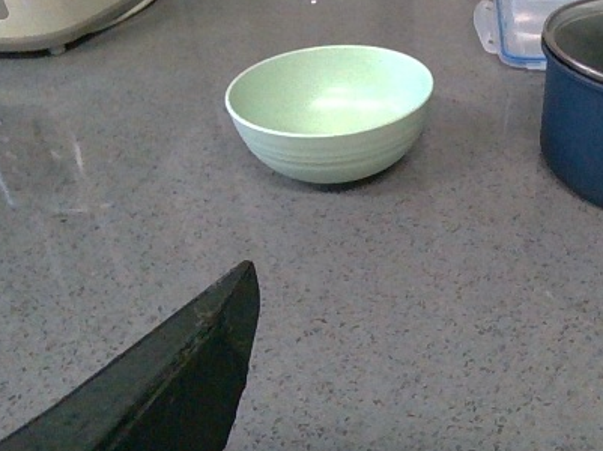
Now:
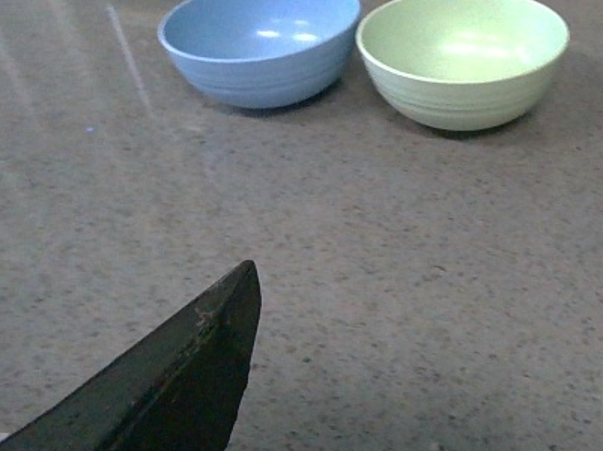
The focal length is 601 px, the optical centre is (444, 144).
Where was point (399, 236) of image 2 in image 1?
[278, 294]
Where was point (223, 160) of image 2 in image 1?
[87, 236]
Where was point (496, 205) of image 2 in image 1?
[376, 252]
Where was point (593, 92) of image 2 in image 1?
[465, 135]
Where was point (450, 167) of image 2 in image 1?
[328, 220]
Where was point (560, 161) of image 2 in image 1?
[436, 203]
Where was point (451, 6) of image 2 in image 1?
[322, 63]
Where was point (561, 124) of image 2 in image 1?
[436, 167]
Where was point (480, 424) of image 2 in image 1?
out of view
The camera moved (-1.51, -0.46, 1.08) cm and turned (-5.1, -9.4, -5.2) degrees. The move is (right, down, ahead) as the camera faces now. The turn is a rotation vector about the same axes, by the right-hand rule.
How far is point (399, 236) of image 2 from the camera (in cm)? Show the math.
In image 1: (278, 294)
Lens distortion: small
Corrected for the turn = (278, 294) rotated by (5.1, 9.4, 5.2) degrees = (372, 224)
Parallax in x = 372 - 399 = -27 px
Pixels from centre = 372 - 444 = -72 px
Depth = (focal length * move right - pixels from centre * move ahead) / parallax = (601 * (-1.51) - (-72) * 1.08) / (-27) = (-907.51 - (-77.76)) / (-27) = -829.75 / (-27) = 30.7 cm
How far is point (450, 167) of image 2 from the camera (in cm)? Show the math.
In image 1: (328, 220)
Lens distortion: small
Corrected for the turn = (328, 220) rotated by (5.1, 9.4, 5.2) degrees = (425, 159)
Parallax in x = 425 - 450 = -25 px
Pixels from centre = 425 - 444 = -19 px
Depth = (focal length * move right - pixels from centre * move ahead) / parallax = (601 * (-1.51) - (-19) * 1.08) / (-25) = (-907.51 - (-20.52)) / (-25) = -886.99 / (-25) = 35.5 cm
